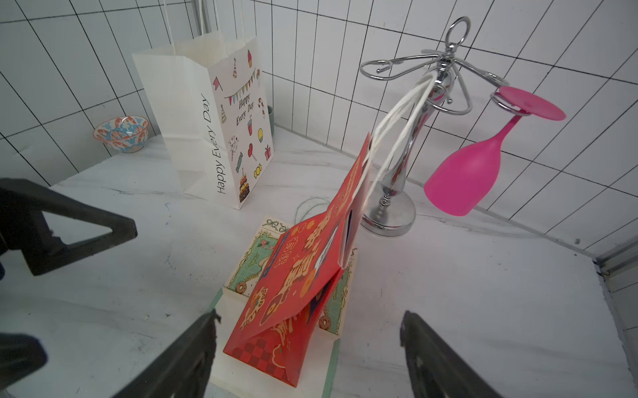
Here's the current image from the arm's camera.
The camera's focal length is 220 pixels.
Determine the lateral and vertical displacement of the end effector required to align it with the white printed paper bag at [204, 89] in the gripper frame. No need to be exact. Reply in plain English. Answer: In the end effector's frame, pointing the fingers straight at the white printed paper bag at [204, 89] calls for a shift of 16cm to the left and 8cm up.
